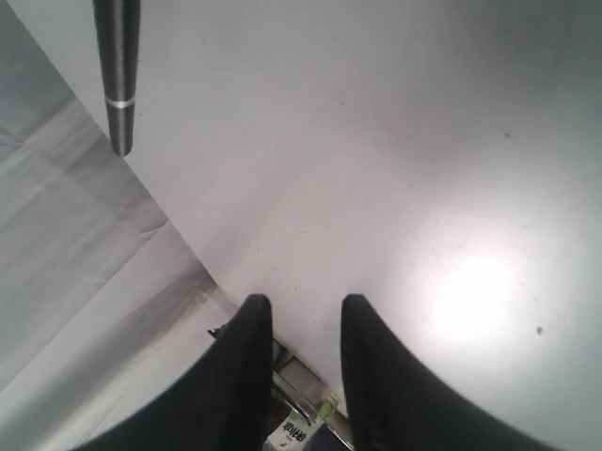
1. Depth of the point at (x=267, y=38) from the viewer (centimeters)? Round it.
about 13 centimeters
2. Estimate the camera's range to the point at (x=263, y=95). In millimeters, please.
about 156 millimeters
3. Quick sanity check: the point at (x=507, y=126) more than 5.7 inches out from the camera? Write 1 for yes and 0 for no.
0
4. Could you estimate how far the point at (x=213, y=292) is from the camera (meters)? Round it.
about 0.97 meters
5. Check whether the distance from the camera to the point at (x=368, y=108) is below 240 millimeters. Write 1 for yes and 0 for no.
1
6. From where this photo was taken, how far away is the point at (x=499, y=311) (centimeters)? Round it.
about 16 centimeters
